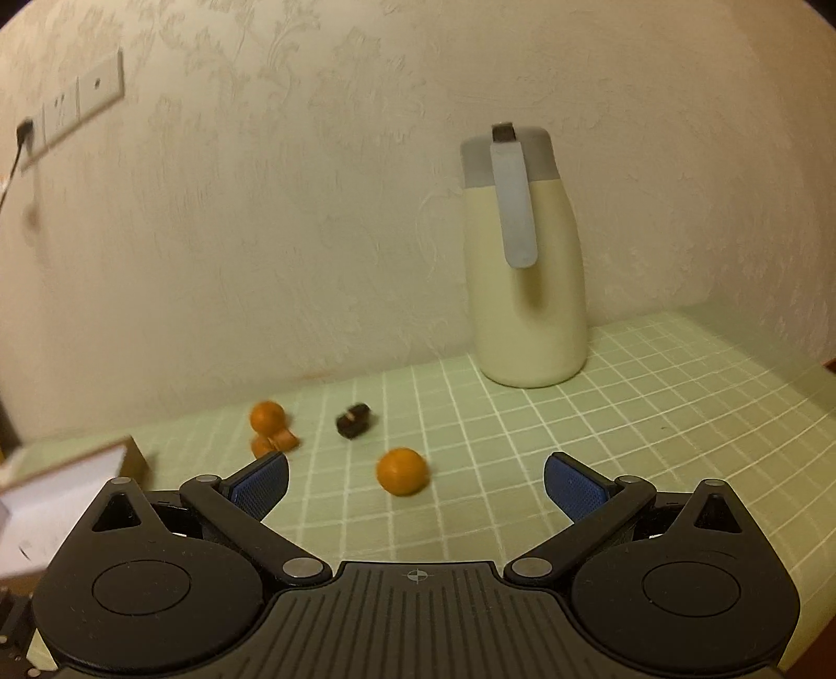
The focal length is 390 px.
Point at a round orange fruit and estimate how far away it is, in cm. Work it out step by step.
Location: (402, 470)
Edge pixels: (385, 489), (420, 454)
Apparent size = sqrt((420 - 385)^2 + (489 - 454)^2) = 49 px
True size ≈ 4.0 cm
Distance = focal length * true size / apparent size = 390 * 4.0 / 49 = 31.8 cm
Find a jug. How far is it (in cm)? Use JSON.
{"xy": [523, 265], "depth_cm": 30.6}
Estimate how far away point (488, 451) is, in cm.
34.0
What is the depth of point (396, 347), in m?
0.527
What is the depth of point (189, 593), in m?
0.045
